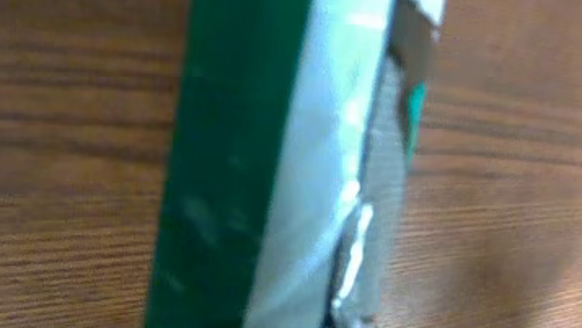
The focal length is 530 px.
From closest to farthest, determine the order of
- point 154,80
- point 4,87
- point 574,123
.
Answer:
1. point 4,87
2. point 154,80
3. point 574,123

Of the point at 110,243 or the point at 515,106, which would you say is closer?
the point at 110,243

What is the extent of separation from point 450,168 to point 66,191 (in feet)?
0.508

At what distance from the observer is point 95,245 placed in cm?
14.7

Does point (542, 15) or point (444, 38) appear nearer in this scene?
point (444, 38)

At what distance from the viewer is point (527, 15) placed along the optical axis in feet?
0.818

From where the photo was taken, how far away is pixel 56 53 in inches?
5.41

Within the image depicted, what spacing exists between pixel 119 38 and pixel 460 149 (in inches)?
5.91

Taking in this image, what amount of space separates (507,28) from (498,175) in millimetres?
67

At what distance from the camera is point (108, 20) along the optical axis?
5.67 inches

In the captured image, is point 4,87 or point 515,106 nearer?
point 4,87

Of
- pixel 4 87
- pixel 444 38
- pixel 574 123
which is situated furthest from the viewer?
pixel 574 123

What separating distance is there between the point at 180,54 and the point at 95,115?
0.101 feet

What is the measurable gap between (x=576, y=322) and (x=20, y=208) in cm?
29.3

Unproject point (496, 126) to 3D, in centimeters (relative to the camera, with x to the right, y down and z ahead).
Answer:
(9.3, -1.7, 24.3)

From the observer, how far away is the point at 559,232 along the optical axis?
28.1 cm

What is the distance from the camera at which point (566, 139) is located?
276 mm

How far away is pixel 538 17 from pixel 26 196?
9.26 inches

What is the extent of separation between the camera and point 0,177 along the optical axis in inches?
5.22

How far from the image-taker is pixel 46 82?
137 mm

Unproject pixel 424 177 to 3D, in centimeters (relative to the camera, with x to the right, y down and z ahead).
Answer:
(5.5, 0.5, 21.9)

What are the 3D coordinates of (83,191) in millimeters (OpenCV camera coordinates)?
(-57, 8, 144)

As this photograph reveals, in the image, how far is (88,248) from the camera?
0.146 metres
